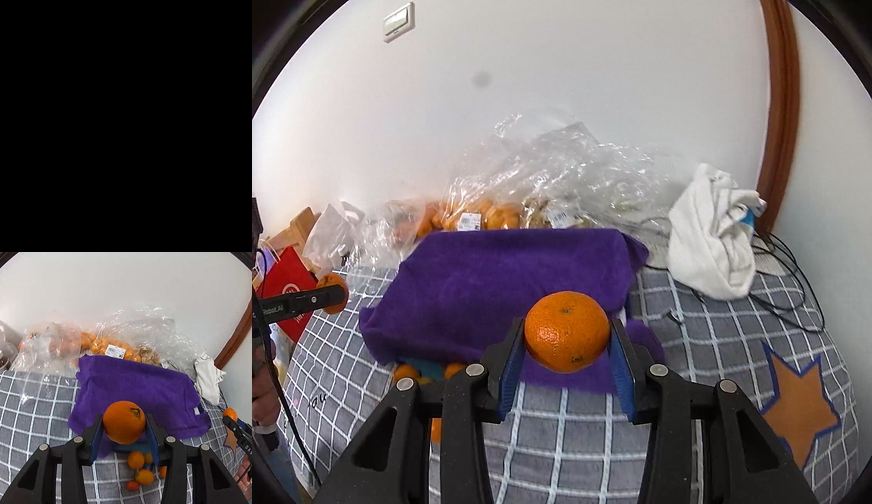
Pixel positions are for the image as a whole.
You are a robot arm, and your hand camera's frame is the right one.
Please determine how far apart the white crumpled cloth at [713, 241] and the mandarin at [567, 336] are. Answer in a sentence.
My estimate is 24.1 centimetres.
Estimate depth: the white crumpled cloth at [713, 241]. Answer in a sentence.
I'd say 24.9 centimetres.
Looking at the picture, what's the actual width of the mandarin at [567, 336]? Tell me briefly.
Approximately 4.0 centimetres.
What depth would a depth sensor at the camera report for the mandarin at [567, 336]? Tell me briefly.
9.8 centimetres, roughly.
